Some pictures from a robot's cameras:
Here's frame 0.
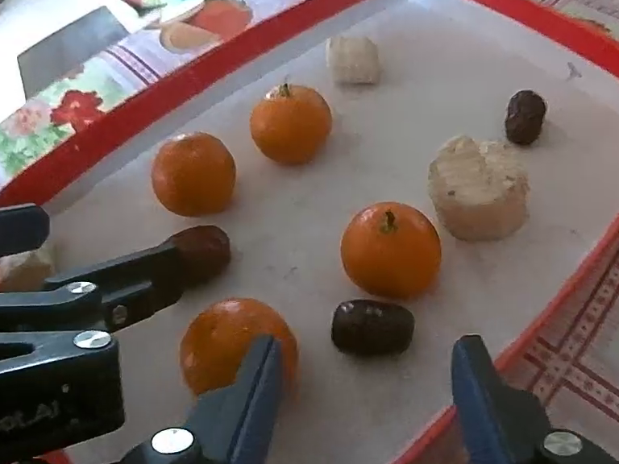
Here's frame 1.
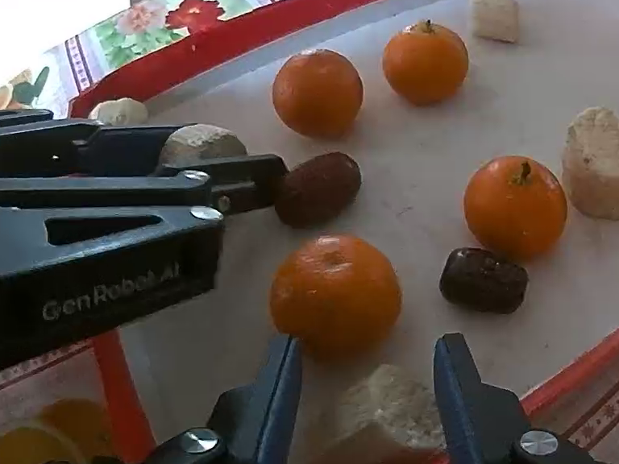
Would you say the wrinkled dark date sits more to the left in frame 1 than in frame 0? no
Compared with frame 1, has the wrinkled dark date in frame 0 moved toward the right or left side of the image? left
